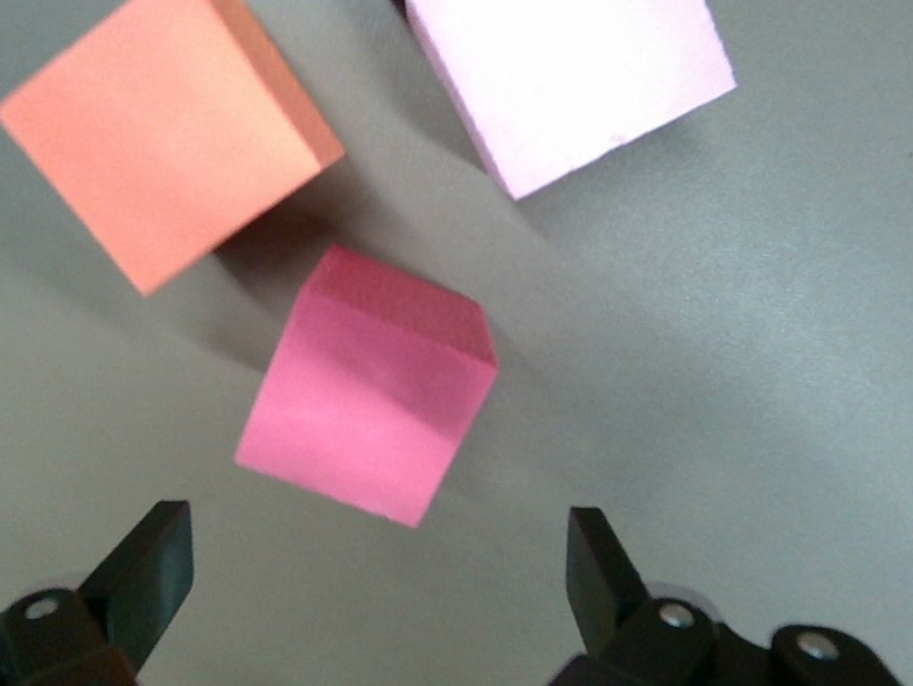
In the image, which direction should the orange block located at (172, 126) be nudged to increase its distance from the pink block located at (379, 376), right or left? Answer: Left.
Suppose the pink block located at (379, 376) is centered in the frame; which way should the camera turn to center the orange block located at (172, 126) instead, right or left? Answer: Left.
